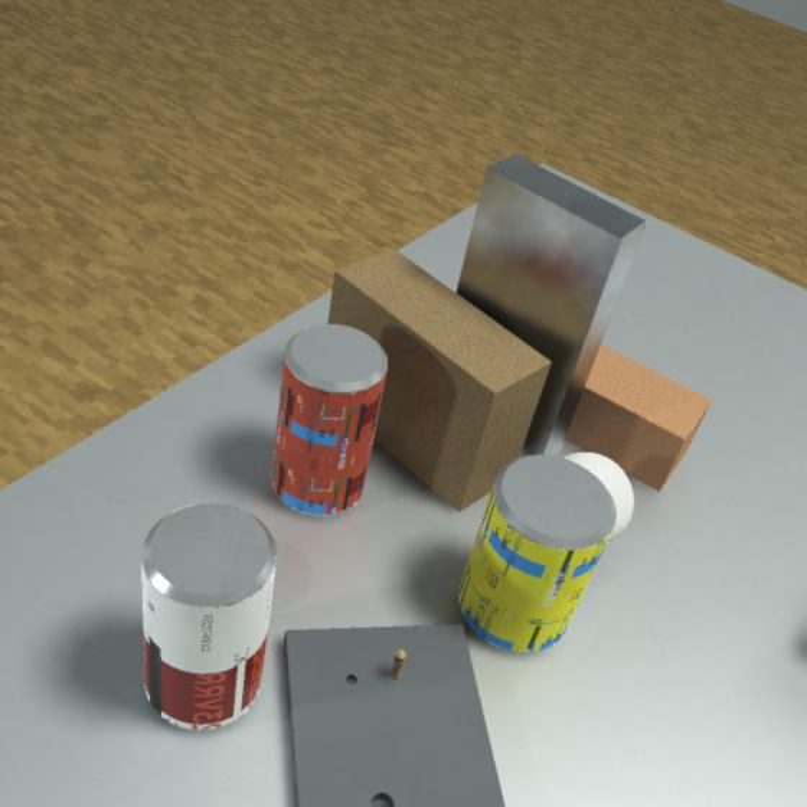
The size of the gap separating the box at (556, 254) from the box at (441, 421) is 5 mm.
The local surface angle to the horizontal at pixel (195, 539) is 0 degrees.
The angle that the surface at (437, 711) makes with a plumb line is 90 degrees.
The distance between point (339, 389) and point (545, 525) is 148 mm.
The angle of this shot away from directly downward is 49 degrees.
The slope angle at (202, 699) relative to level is 90 degrees.
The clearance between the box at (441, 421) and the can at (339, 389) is 32 mm.
